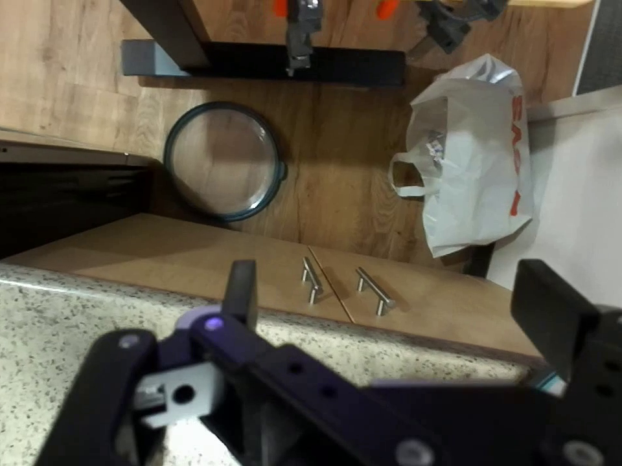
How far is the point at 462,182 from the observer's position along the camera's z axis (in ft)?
3.441

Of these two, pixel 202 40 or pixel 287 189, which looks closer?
pixel 202 40

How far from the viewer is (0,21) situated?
1.194 meters

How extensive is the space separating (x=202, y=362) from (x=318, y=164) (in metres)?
1.204

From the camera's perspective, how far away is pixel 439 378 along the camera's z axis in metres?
0.431

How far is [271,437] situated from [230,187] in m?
1.197

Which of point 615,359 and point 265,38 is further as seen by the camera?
point 265,38

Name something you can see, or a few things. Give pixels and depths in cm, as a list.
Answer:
- white bag (481, 162): 103.4 cm
- dark-rimmed round lid (223, 162): 126.0 cm

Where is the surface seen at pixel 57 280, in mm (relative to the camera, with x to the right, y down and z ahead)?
(-210, 40, 389)

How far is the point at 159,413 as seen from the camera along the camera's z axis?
4.38 inches

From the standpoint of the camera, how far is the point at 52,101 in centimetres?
122.2

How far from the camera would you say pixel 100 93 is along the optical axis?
1229 mm

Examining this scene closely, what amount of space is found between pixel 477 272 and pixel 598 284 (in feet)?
1.499

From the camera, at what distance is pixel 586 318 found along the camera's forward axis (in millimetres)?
127

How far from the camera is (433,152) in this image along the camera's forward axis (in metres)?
1.102

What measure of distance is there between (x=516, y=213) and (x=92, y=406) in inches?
44.14

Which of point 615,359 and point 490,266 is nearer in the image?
point 615,359

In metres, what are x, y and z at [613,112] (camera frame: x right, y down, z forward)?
(0.574, -0.229, 0.919)
